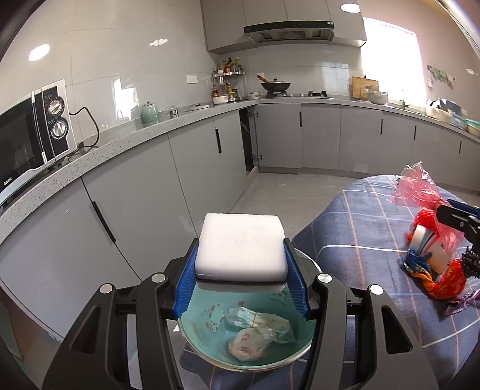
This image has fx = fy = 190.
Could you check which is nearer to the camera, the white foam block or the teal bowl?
the white foam block
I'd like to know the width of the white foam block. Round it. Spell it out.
five centimetres
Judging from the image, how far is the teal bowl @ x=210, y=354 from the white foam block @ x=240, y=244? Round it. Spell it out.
nineteen centimetres
